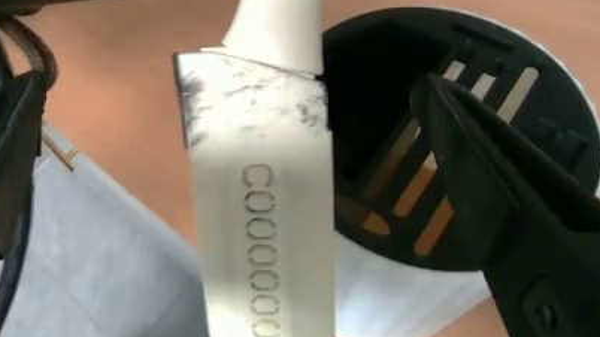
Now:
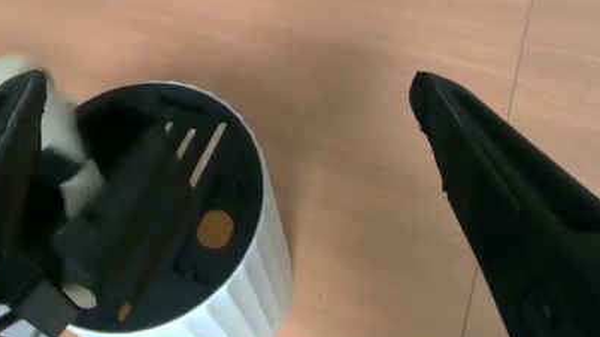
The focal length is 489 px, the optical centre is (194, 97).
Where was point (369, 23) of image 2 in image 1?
[593, 7]
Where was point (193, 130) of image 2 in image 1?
[488, 69]
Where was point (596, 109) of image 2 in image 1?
out of view
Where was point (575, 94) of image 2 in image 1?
out of view
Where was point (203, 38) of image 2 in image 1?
out of view
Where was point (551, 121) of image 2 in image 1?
out of view
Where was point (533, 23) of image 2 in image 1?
out of view
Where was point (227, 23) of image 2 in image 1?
out of view
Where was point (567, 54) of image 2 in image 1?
out of view
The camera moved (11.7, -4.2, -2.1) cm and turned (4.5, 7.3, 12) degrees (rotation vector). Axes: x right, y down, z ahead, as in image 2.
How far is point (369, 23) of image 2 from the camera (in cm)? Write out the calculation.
In image 1: (593, 7)
Lens distortion: too large to triangulate
Depth by eye ≈ 58.5 cm
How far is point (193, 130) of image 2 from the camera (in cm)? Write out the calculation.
In image 1: (488, 69)
Lens distortion: small
Corrected for the turn = (488, 69) rotated by (-4.5, -7.3, -12) degrees = (401, 58)
Shift in x = 401 − 193 = 208 px
Pixels from centre = 401 − 194 = 207 px
Depth = (focal length × move right − pixels from centre × move ahead) ÷ shift = (489 × 11.7 − 207 × (-2.1)) ÷ 208 = (5721.3 − (-434.7)) ÷ 208 = 6156 ÷ 208 = 29.6 cm
